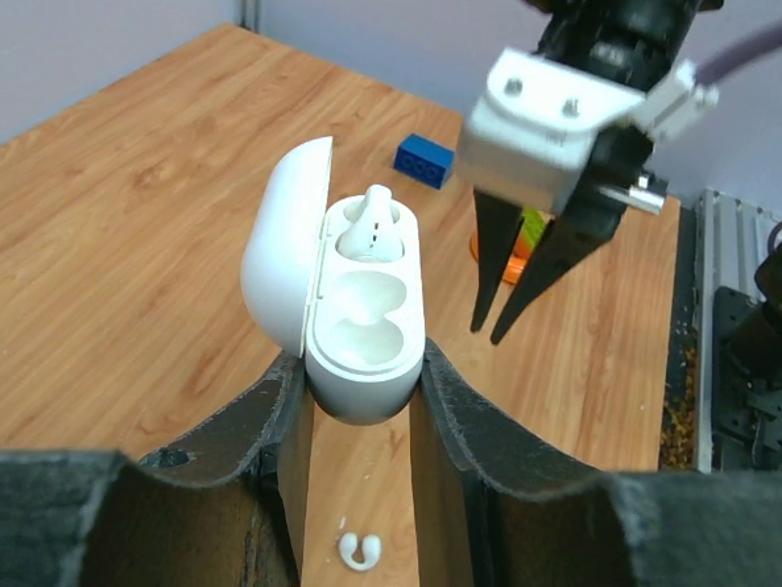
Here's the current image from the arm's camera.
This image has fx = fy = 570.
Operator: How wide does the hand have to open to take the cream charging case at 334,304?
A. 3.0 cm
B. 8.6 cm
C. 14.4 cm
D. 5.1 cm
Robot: D.
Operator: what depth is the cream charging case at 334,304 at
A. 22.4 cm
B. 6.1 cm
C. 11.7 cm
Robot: C.
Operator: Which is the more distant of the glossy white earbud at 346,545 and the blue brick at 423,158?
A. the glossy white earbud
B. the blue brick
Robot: B.
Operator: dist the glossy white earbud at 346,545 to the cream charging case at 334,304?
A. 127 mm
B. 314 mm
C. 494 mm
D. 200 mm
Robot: B.
